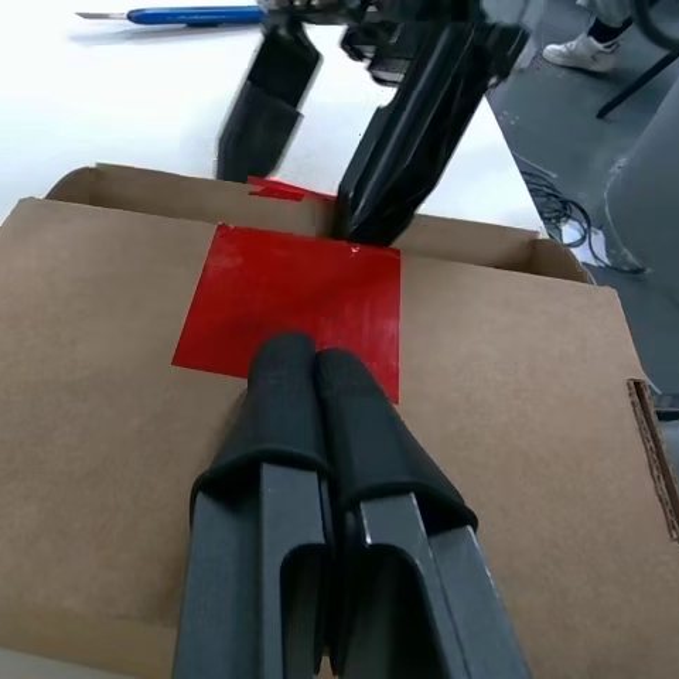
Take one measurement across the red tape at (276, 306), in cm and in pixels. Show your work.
Real span ≈ 4.6 cm
Edges: (195, 293), (399, 326)
Span in pixels = sqrt((399 - 195)^2 + (326 - 293)^2) = 207 px
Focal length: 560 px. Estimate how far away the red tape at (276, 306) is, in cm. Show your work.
Depth = focal length * real span / span in pixels = 560 * 4.6 / 207 = 12.4 cm
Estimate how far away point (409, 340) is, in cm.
12.0
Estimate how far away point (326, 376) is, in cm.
9.2
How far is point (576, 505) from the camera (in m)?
0.098
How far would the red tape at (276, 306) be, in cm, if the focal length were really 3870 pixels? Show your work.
Depth = focal length * real span / span in pixels = 3870 * 4.6 / 207 = 86.0 cm
